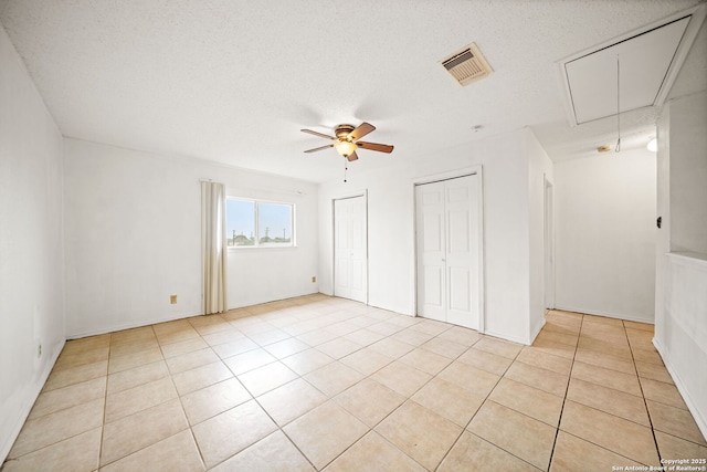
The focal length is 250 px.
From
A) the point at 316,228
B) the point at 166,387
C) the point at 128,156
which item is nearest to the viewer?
the point at 166,387

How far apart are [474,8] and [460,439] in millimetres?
2611

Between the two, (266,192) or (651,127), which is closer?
(651,127)

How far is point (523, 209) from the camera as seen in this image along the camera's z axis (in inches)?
121

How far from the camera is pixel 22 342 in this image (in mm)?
1889

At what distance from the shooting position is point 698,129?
234 cm

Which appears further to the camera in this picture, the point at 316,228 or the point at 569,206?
the point at 316,228

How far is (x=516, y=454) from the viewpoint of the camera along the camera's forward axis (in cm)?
152

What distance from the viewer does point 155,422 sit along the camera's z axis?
1.82 m

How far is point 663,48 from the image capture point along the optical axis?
68.0 inches

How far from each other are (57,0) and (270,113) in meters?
1.46

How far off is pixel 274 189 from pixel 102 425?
13.6ft

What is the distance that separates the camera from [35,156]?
2.26m

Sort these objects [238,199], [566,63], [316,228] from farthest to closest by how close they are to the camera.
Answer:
[316,228] → [238,199] → [566,63]

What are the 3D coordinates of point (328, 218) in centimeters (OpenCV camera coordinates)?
(-56, -40, 578)

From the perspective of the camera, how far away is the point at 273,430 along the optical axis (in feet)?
5.72

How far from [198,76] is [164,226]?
2.82 metres

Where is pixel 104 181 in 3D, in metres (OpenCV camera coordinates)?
(-3.44, -0.75, 3.52)

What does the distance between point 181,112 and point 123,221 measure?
2125 millimetres

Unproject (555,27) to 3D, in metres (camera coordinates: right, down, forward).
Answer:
(1.25, -1.29, 1.58)

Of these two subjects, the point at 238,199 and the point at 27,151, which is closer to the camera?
the point at 27,151

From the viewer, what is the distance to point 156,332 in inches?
140

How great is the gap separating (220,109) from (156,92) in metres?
0.51
